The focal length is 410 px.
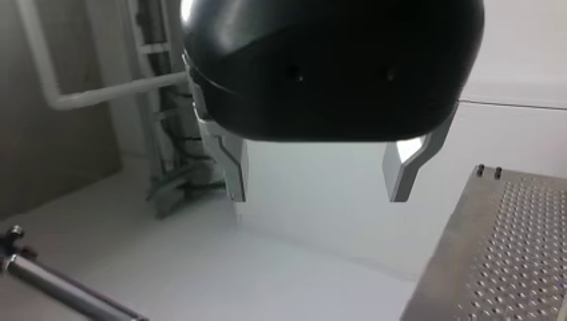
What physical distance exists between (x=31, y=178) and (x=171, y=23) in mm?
1156

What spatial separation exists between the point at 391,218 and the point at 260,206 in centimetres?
58.9

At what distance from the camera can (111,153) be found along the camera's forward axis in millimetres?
2544

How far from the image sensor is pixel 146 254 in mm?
1741

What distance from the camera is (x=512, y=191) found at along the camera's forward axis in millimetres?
678

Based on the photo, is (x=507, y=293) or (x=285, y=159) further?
(x=285, y=159)

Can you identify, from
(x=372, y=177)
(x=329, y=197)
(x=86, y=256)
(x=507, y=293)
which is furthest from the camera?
(x=86, y=256)

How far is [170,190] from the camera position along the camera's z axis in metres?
2.03

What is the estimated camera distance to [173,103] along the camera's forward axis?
1953 mm

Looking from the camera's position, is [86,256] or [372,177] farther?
[86,256]

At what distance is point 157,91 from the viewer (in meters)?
1.89

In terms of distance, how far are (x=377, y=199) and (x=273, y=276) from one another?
0.50m

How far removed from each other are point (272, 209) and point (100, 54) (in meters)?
1.45

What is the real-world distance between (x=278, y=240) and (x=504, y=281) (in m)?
1.39

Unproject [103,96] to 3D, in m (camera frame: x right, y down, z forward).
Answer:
(-0.688, -0.284, 1.521)

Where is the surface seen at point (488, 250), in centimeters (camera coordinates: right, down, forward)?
(25.7, 9.9, 52.3)

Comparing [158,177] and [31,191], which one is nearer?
[158,177]

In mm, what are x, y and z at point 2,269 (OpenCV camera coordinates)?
(-409, 138, 581)

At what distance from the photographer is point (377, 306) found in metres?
1.40

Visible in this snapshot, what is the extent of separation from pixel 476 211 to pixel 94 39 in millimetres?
2378

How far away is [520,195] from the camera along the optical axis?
66.3 centimetres

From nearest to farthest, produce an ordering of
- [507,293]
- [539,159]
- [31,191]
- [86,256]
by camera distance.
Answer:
[507,293], [539,159], [86,256], [31,191]

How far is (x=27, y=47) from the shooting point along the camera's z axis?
6.706ft
